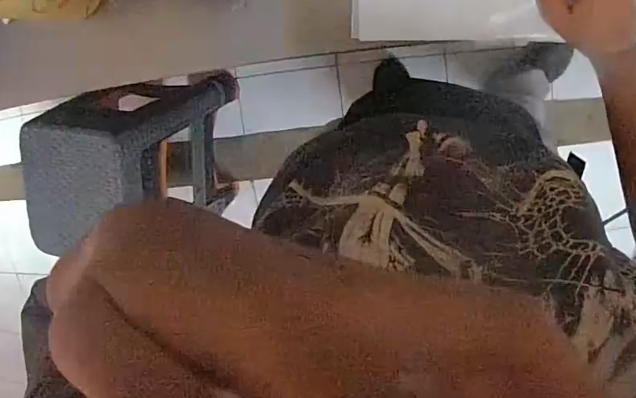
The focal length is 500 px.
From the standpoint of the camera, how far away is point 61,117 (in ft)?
2.93

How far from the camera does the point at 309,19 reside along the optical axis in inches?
20.82

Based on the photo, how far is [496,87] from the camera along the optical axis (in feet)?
3.85

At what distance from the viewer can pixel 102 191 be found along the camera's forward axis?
0.93 metres

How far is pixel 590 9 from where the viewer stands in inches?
15.65

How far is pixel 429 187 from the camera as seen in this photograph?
348mm
